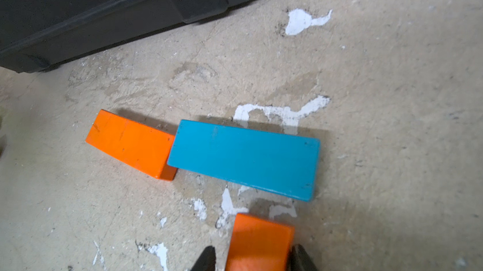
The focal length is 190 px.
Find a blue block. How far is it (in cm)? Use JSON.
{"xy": [245, 159], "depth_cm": 10.5}
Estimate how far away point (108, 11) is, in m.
0.153
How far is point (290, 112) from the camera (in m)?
0.121
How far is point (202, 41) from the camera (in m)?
0.165
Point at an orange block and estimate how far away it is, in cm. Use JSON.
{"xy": [129, 143], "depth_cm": 14.1}
